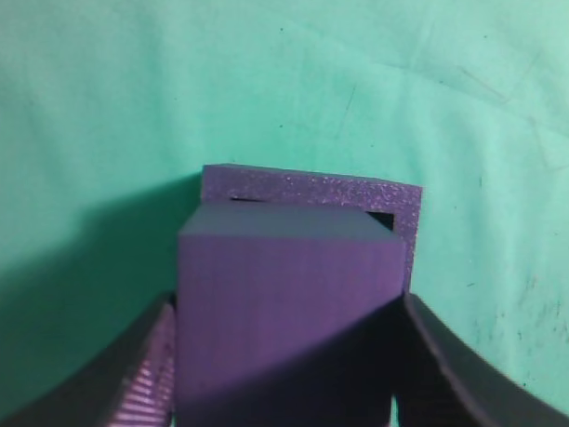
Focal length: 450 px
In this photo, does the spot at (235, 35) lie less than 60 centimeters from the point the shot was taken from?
yes

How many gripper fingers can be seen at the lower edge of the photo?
Two gripper fingers can be seen.

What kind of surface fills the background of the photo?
The background is a green-teal surface that looks like slightly wrinkled cloth.

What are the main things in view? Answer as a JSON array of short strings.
["purple block", "purple frame with an opening", "gripper fingers", "green-teal surface"]

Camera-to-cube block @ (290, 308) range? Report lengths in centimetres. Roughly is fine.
11 centimeters

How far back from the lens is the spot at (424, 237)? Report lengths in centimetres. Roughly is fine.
25 centimeters

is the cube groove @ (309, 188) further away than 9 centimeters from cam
yes

